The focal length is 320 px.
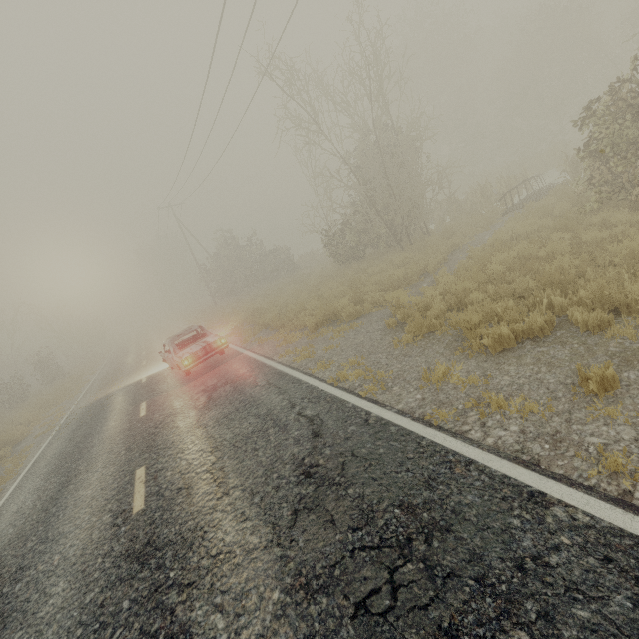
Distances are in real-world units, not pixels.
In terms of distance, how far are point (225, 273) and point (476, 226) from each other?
25738 millimetres

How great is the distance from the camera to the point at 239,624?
2742mm

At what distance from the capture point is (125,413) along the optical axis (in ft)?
34.0

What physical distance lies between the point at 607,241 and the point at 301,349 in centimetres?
806

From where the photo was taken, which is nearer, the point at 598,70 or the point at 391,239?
the point at 391,239

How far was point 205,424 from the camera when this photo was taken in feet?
22.7

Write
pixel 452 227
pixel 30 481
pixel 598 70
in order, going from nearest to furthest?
pixel 30 481
pixel 452 227
pixel 598 70

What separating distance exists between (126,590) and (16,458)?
12.8 meters

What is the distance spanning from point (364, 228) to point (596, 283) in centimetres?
1527

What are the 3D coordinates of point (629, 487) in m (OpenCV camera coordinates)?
(2.57, 1.39, 2.64)

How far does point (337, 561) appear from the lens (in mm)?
2912

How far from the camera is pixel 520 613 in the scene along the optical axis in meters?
2.10

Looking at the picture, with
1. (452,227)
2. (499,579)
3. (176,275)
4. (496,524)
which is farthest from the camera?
(176,275)

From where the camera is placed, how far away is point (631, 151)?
330 inches

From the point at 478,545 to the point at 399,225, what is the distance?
16.0 m

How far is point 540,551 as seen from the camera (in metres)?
2.39

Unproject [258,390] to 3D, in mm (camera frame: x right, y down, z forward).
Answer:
(-1456, 1693, 7578)

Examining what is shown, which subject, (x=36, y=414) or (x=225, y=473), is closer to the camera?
(x=225, y=473)

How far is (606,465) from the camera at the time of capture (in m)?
2.87

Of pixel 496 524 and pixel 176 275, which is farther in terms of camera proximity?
pixel 176 275
